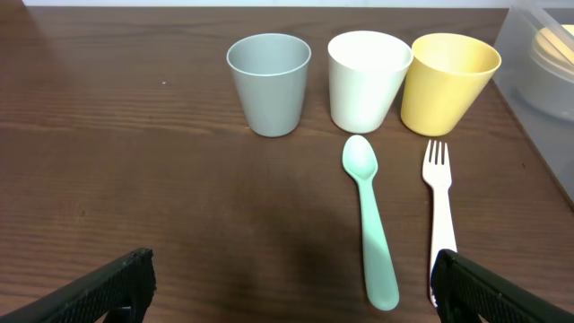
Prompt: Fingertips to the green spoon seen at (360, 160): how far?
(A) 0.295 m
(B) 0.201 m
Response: B

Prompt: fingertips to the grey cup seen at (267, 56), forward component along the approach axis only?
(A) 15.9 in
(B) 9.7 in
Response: B

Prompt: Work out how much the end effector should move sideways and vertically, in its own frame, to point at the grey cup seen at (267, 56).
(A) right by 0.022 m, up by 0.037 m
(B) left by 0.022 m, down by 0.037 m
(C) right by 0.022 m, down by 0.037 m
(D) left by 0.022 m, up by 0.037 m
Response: D

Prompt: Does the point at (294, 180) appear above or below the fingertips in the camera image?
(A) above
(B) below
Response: A

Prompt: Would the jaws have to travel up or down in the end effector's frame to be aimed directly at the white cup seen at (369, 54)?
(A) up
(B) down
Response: A

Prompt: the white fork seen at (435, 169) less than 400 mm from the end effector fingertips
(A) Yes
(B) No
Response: A

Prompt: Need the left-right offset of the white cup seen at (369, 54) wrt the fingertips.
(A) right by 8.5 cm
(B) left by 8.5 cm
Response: A

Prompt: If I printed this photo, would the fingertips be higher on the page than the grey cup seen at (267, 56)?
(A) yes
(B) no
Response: B

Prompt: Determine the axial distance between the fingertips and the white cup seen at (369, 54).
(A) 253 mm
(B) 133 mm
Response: A

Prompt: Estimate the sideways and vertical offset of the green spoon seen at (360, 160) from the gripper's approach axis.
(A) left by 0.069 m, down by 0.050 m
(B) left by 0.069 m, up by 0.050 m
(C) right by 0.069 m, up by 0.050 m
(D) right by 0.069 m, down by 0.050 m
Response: D

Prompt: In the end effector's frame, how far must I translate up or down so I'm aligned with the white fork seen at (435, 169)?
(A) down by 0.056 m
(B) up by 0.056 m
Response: A

